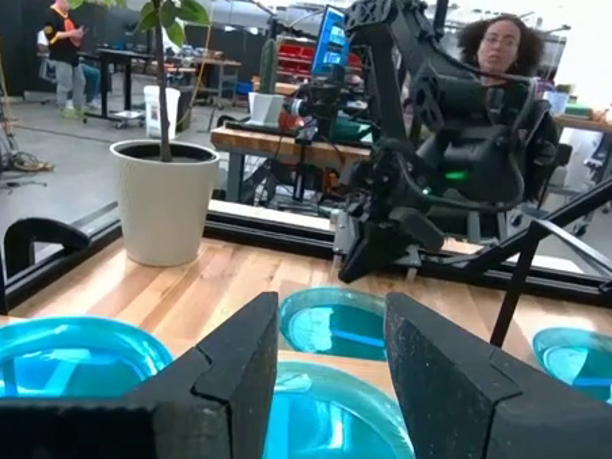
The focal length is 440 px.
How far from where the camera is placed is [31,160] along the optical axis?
11.532 feet

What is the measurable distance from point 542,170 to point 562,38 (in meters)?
5.033

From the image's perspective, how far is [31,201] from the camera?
9.511 feet

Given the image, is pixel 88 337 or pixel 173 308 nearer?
pixel 88 337

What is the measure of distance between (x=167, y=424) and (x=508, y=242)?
25.53 inches

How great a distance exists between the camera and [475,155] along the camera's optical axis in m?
0.440

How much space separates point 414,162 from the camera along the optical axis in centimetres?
50.1

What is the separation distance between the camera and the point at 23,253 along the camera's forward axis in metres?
0.522

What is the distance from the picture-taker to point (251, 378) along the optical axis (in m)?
0.070

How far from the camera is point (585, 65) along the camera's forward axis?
4.484 m

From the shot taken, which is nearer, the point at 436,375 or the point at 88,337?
the point at 436,375

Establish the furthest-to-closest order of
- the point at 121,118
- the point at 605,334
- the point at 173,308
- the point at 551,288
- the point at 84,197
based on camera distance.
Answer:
the point at 121,118
the point at 84,197
the point at 551,288
the point at 605,334
the point at 173,308

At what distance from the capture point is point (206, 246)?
643 millimetres

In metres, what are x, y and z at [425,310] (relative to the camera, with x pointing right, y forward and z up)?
(0.025, 0.093, -0.017)

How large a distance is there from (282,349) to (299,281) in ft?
0.503

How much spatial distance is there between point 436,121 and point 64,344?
1.371ft

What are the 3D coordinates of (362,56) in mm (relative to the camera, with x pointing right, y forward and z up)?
(87, 676, 265)

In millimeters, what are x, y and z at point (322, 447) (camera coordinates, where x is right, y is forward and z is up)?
(10, 268, -134)

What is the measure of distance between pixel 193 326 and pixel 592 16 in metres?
5.393

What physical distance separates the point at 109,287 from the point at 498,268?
0.531m

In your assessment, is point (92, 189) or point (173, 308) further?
point (92, 189)

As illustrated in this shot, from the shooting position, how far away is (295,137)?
5.536 ft

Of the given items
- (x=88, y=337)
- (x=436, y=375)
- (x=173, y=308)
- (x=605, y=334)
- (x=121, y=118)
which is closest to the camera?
(x=436, y=375)
